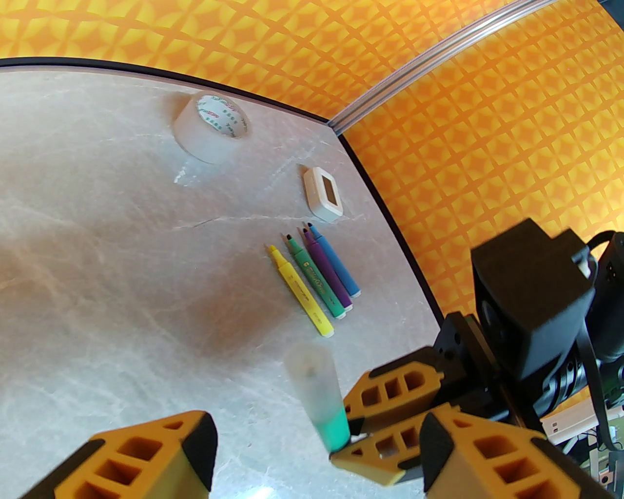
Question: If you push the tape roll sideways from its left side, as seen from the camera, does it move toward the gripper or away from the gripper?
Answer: toward the gripper

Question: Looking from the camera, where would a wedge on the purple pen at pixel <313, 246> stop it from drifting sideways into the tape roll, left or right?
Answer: left

